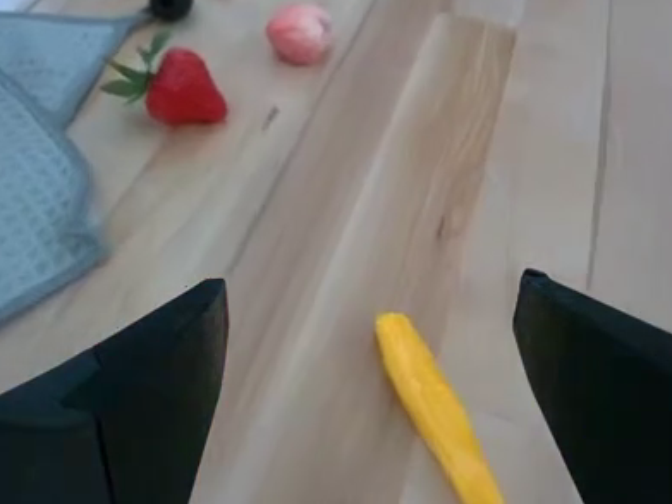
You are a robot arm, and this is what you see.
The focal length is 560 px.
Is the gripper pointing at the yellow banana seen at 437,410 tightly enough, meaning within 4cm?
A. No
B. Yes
A. No
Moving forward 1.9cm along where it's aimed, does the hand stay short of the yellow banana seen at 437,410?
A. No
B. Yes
B. Yes
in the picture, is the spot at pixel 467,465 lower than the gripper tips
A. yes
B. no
A. yes
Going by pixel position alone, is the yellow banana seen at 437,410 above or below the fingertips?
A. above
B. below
B. below
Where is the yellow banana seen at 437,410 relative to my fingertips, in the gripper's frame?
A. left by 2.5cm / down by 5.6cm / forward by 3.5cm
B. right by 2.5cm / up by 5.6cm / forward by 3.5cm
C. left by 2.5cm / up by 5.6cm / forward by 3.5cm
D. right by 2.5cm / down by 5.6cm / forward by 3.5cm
D. right by 2.5cm / down by 5.6cm / forward by 3.5cm
